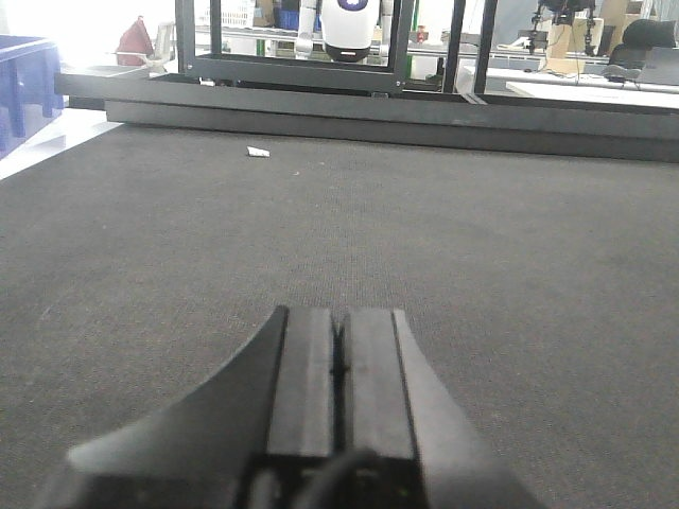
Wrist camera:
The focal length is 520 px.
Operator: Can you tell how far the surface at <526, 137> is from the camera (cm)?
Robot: about 93.1 cm
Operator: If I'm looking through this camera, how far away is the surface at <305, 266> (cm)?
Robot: about 47.1 cm
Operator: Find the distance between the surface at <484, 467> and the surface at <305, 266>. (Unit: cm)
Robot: about 40.4 cm
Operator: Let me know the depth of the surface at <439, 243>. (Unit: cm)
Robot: about 54.3 cm
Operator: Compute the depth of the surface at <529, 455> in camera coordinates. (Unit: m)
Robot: about 0.280 m
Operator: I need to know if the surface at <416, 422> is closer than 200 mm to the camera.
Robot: yes
